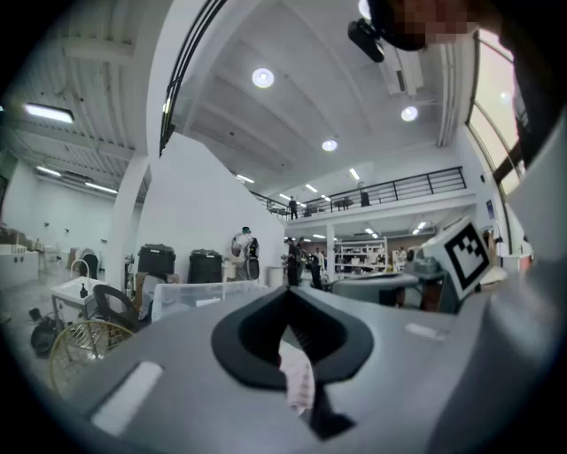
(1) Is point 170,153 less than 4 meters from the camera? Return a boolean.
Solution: true
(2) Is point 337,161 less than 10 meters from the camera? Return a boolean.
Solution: true
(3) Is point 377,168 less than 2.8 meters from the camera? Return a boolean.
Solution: false
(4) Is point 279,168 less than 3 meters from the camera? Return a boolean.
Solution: false
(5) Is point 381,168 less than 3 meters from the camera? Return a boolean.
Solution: false
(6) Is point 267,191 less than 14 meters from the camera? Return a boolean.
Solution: true
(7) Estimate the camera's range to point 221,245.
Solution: 3.02 meters
